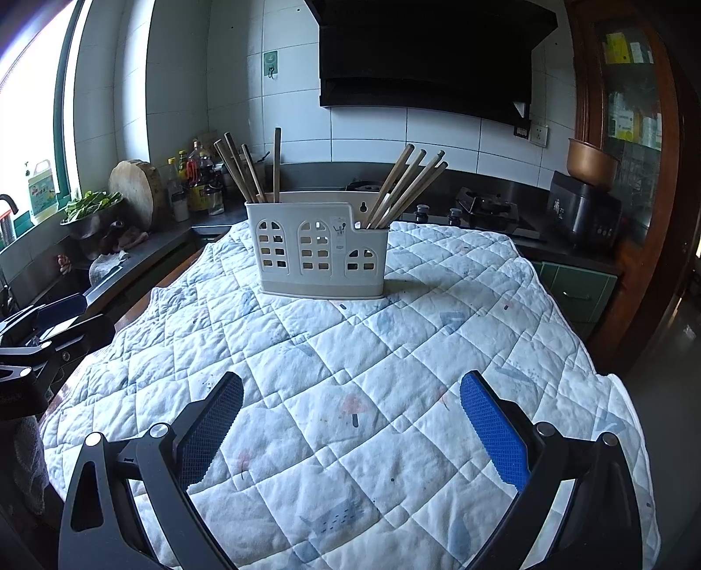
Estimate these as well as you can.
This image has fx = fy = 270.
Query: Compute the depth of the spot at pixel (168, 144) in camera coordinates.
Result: 81.8 cm.
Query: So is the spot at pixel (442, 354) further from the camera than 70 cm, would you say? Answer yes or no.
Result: No.
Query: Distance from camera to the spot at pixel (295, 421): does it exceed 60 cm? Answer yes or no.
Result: No.
